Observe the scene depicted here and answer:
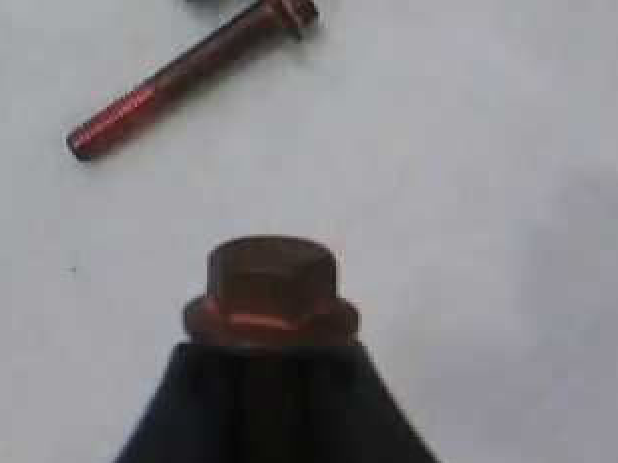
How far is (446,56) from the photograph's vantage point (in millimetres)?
260

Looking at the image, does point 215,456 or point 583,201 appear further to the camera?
point 583,201

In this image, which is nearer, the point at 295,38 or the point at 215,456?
the point at 215,456

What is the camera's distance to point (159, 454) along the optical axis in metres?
0.091

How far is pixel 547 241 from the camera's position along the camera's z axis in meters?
0.260

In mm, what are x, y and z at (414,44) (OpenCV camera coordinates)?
(29, -50, 260)

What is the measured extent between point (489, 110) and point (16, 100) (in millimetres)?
128

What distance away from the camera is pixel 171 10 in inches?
10.23

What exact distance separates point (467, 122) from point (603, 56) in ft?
0.131

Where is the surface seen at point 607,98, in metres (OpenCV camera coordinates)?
(0.079, -0.036, 0.261)

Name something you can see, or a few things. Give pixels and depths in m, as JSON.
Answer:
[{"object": "bolt", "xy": [271, 285], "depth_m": 0.100}]

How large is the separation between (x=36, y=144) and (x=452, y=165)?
112 millimetres

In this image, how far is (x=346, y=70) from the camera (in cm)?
26.0

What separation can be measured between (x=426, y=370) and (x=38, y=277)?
0.105 meters

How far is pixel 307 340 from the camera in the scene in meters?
0.102

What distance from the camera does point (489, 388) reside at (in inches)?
10.24

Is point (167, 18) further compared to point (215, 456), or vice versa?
point (167, 18)

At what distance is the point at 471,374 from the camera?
0.853 ft
